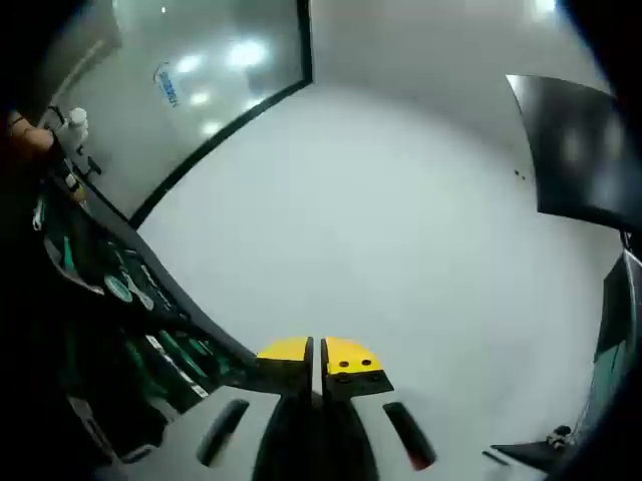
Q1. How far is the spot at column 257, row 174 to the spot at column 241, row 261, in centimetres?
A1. They're about 39.7 cm apart.

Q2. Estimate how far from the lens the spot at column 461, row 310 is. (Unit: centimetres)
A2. The spot at column 461, row 310 sits about 59.6 cm away.

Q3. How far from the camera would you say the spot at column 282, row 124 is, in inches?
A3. Looks like 41.3 in.

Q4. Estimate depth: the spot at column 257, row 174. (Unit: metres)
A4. Roughly 0.868 m from the viewpoint.

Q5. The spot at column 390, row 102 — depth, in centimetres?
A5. Roughly 119.8 cm from the viewpoint.

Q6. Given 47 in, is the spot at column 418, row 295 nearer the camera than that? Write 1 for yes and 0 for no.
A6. 1

